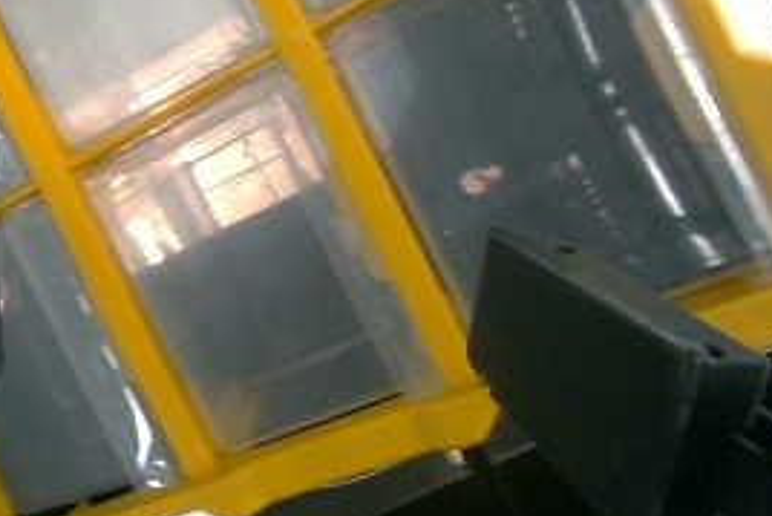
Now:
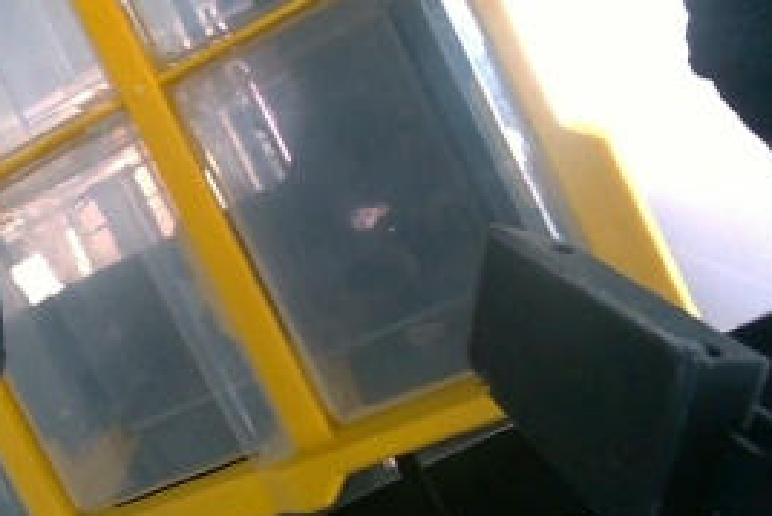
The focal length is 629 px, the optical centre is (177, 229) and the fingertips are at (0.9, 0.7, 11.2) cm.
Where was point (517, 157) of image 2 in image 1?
[691, 84]
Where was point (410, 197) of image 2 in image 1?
[573, 133]
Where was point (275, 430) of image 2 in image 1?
[425, 368]
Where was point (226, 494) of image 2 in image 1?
[376, 429]
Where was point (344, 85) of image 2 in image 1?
[507, 21]
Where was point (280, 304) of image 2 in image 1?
[433, 246]
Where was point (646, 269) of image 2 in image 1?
out of view
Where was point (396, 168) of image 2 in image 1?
[557, 104]
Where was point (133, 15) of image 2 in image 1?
out of view
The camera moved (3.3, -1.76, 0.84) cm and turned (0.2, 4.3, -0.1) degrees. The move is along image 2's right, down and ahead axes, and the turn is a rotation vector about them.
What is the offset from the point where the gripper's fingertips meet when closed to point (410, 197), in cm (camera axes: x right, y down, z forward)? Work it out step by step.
Same point in image 1: (573, 133)
Lens distortion: small
With the camera's turn undone = (573, 133) rotated by (-0.2, -4.3, 0.1) degrees = (510, 140)
Parallax in x = 510 − 410 = 100 px
Pixels from centre = 510 − 177 = 333 px
Depth = (focal length × move right − pixels from centre × move ahead) ÷ parallax = (629 × 3.3 − 333 × 0.84) ÷ 100 = (2075.7 − 279.72) ÷ 100 = 1795.98 ÷ 100 = 18.0 cm
Right of the camera = (x − centre x) × depth ÷ focal length = (410 − 177) × 18.0 ÷ 629 = 6.7 cm
Down from the camera = (y − centre y) × depth ÷ focal length = (197 − 229) × 18.0 ÷ 629 = -0.9 cm
Offset = (right, down, depth) − fingertips = (6.7, -0.9, 18.0) − (0.9, 0.7, 11.2) = (5.8, -1.6, 6.8) cm
If I closed now, would that point be between the fingertips? no
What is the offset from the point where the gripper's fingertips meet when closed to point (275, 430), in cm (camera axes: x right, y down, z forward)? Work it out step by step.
Same point in image 1: (425, 368)
Lens distortion: small
With the camera's turn undone = (425, 368) rotated by (-0.2, -4.3, 0.1) degrees = (372, 367)
Parallax in x = 372 − 275 = 97 px
Pixels from centre = 372 − 177 = 195 px
Depth = (focal length × move right − pixels from centre × move ahead) ÷ parallax = (629 × 3.3 − 195 × 0.84) ÷ 97 = (2075.7 − 163.8) ÷ 97 = 1911.9 ÷ 97 = 19.7 cm
Right of the camera = (x − centre x) × depth ÷ focal length = (275 − 177) × 19.7 ÷ 629 = 3.1 cm
Down from the camera = (y − centre y) × depth ÷ focal length = (430 − 229) × 19.7 ÷ 629 = 6.3 cm
Offset = (right, down, depth) − fingertips = (3.1, 6.3, 19.7) − (0.9, 0.7, 11.2) = (2.2, 5.6, 8.5) cm
If I closed now, would that point be between the fingertips? no
